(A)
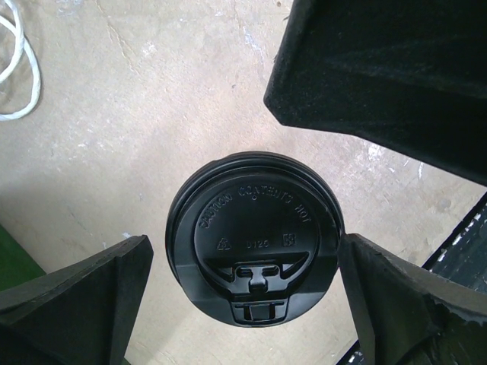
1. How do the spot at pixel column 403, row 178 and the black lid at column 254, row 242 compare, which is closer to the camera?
The black lid at column 254, row 242 sits closer.
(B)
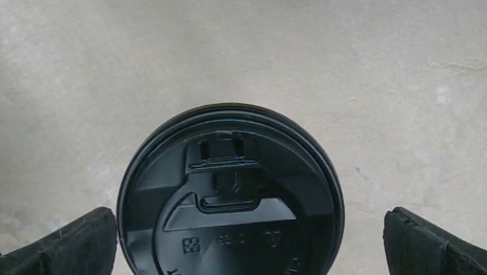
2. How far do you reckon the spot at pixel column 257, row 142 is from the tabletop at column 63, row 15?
approx 6.7 inches
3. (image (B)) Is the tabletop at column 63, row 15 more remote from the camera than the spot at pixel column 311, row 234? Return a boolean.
true
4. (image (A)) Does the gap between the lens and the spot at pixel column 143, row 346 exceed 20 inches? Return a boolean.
false
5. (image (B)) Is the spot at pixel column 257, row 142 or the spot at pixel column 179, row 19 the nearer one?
It looks like the spot at pixel column 257, row 142 is nearer.
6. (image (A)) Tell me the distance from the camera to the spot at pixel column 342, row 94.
Roughly 2.9 inches from the viewpoint.
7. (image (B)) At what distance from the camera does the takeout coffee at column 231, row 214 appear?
It's 6.6 inches away.
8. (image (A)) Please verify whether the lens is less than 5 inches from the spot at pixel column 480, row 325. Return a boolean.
true
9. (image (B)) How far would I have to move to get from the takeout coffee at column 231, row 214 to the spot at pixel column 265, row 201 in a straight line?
Straight line: 0.5 inches.
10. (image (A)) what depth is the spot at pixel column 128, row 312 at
The camera is 5.0 inches from the spot at pixel column 128, row 312.
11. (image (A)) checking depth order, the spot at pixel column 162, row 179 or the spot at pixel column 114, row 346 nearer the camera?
Closer: the spot at pixel column 114, row 346
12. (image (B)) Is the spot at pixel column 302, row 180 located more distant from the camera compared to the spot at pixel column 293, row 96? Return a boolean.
false
